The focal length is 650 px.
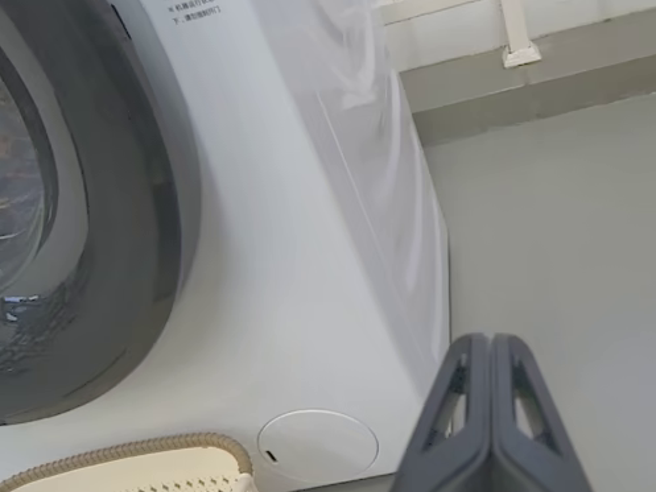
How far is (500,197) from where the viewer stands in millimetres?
973

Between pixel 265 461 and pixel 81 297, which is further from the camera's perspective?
pixel 265 461

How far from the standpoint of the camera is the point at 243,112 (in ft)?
1.37

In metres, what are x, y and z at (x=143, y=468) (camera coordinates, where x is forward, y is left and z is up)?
(0.609, 0.157, -0.195)

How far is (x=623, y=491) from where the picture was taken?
1.648ft

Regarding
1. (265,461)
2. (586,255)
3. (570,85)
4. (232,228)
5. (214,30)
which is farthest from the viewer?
(570,85)

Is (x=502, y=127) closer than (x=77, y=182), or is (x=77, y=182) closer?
(x=77, y=182)

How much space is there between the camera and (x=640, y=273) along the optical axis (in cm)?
71.4

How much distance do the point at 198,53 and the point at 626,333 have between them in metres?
0.50

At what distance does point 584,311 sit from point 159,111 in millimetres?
514

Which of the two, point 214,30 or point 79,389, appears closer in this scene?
point 214,30

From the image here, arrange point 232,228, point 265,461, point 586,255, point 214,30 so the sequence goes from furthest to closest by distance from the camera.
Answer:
point 586,255
point 265,461
point 232,228
point 214,30

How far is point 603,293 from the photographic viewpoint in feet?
2.32

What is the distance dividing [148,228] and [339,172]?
12.7cm

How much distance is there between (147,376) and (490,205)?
581mm

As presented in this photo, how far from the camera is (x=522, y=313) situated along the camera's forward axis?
735 mm

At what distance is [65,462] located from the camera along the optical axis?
62.7cm

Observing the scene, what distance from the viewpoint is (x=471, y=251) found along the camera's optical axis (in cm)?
88.4

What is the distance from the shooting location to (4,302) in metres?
0.51

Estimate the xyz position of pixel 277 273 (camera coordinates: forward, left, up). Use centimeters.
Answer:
(48.3, 3.4, -2.0)

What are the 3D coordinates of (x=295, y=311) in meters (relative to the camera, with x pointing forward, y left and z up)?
(0.502, 0.023, -0.049)

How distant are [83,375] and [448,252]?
0.48m
